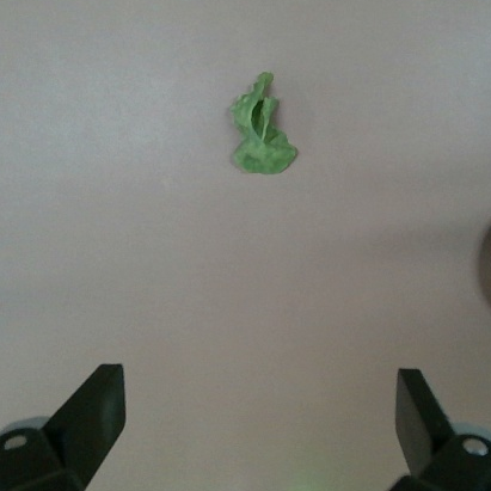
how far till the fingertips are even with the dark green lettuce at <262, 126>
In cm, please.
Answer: 41.3 cm
